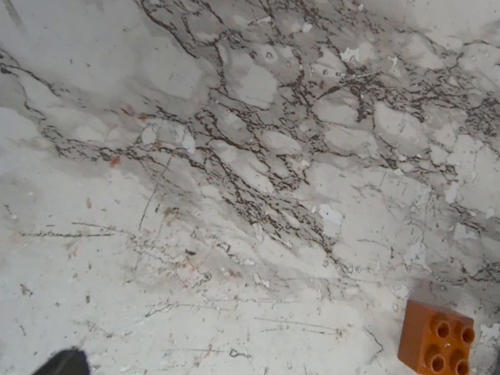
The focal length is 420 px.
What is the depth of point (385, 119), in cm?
24.4
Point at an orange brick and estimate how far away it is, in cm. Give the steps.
Pixel: (436, 330)
Edge pixels: (402, 334), (470, 347)
Size in the image = sqrt((470 - 402)**2 + (347 - 334)**2) = 69 px
Physical size ~ 3.6 cm
Depth = focal length * physical size / size in the image = 420 * 3.6 / 69 = 21.9 cm
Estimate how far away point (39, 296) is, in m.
0.18
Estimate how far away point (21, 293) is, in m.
0.18
